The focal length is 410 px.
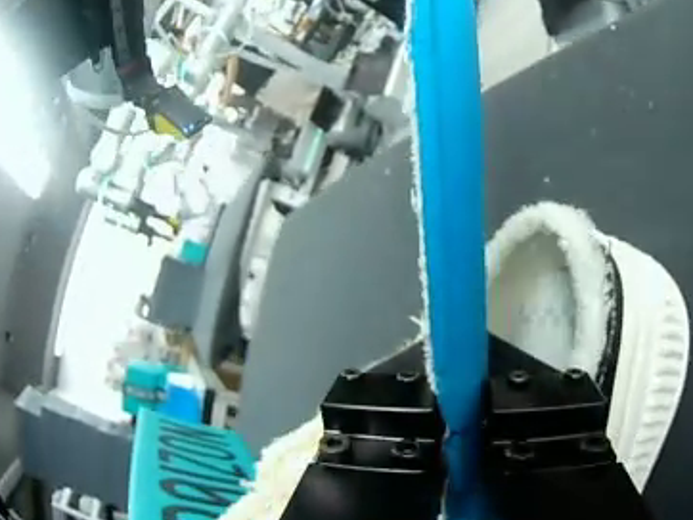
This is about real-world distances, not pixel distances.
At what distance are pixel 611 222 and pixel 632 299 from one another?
6.9 cm

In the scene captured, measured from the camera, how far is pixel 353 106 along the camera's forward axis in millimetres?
2190

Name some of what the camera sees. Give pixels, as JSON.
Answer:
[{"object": "insole", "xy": [452, 163]}]

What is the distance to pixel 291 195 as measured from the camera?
1.33 m

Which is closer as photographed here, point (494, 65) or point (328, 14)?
point (494, 65)

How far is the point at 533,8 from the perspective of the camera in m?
1.41

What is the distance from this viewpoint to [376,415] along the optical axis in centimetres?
8.0

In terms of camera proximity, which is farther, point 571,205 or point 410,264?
point 410,264

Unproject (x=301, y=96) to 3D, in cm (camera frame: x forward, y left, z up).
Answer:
(283.5, 37.8, 118.0)

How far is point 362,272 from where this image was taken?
0.35m

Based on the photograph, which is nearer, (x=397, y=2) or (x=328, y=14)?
(x=397, y=2)

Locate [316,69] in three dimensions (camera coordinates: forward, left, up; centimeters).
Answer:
(195.1, 19.5, 96.8)

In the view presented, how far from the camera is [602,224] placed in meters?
0.15

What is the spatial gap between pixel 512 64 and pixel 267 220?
1158 millimetres

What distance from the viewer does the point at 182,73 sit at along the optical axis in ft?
5.00

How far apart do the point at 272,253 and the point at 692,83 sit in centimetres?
63.4

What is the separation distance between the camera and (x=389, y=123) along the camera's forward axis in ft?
6.39

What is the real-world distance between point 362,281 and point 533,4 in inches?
69.58
